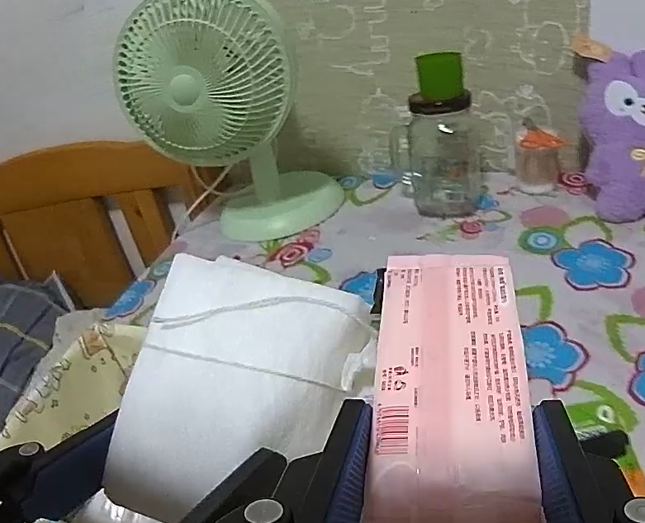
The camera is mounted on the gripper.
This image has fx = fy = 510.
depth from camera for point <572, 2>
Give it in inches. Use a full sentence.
The estimated depth of point <572, 2> from the camera is 20.4 in.

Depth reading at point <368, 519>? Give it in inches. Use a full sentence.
Judging by eye, point <368, 519> is 4.1 in from the camera.

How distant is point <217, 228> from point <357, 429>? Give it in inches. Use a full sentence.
As the crow flies, point <357, 429> to point <217, 228> is 23.9 in.

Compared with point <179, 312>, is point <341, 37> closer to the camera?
no

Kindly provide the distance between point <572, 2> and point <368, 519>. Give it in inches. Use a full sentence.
A string stretched from point <572, 2> to point <368, 519> would measure 24.9 in.

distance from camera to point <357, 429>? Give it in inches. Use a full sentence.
The distance from the camera to point <357, 429> is 4.2 in.

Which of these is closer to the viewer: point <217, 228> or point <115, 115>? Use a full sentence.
Of point <217, 228> and point <115, 115>, the camera is closer to point <217, 228>.

